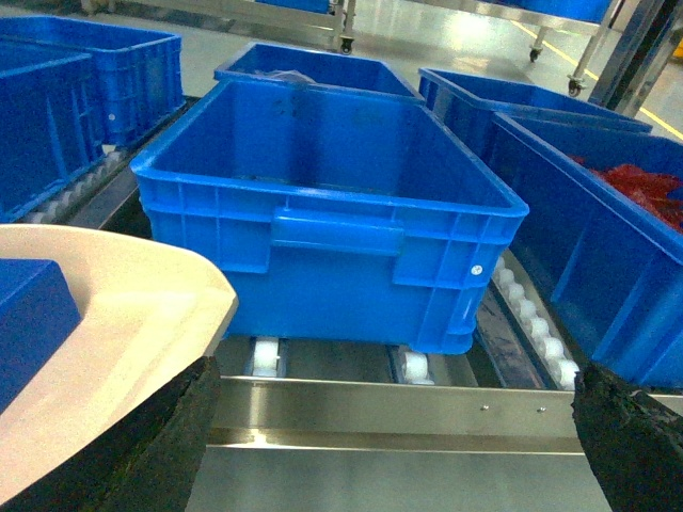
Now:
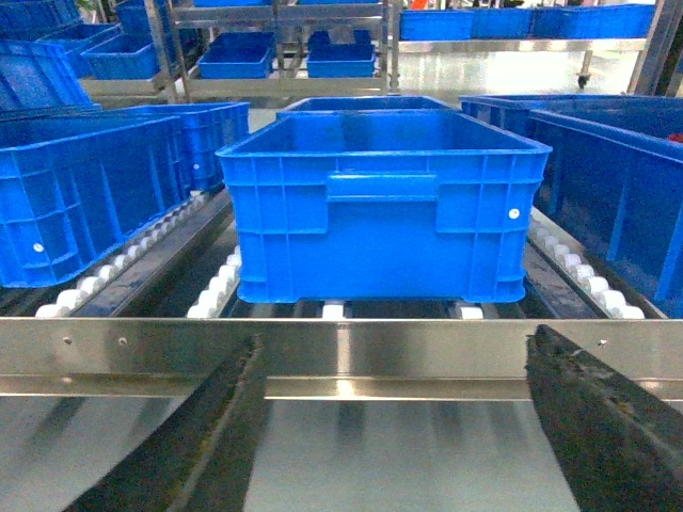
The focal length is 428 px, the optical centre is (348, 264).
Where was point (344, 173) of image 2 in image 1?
[295, 214]
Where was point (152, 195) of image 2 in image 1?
[49, 158]
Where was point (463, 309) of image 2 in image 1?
[408, 356]
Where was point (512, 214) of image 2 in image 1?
[475, 271]
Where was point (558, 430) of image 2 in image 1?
on the gripper
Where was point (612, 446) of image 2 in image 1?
on the gripper
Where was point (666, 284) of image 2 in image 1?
[607, 343]
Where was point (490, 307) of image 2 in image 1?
[436, 357]
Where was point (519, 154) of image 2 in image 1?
[494, 215]
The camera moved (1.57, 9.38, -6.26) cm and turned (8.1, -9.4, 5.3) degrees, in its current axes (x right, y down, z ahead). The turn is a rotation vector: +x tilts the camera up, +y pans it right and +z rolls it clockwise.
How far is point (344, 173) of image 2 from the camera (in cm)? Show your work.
In image 1: (295, 214)
Lens distortion: small
Corrected for the turn = (295, 214) rotated by (-8.1, 9.4, -5.3) degrees = (364, 277)
Shift in y = 277 - 173 = 104 px
Pixels from centre = 277 - 264 = 13 px
Depth = (focal length * move down - pixels from centre * move ahead) / shift = (428 * 9.38 - 13 * (-6.26)) / 104 = (4014.64 - (-81.38)) / 104 = 4096.02 / 104 = 39.4 cm
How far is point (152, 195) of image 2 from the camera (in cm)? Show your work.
In image 1: (49, 158)
Lens distortion: small
Corrected for the turn = (49, 158) rotated by (-8.1, 9.4, -5.3) degrees = (143, 249)
Shift in y = 249 - 195 = 54 px
Pixels from centre = 249 - 264 = -15 px
Depth = (focal length * move down - pixels from centre * move ahead) / shift = (428 * 9.38 - (-15) * (-6.26)) / 54 = (4014.64 - 93.9) / 54 = 3920.74 / 54 = 72.6 cm
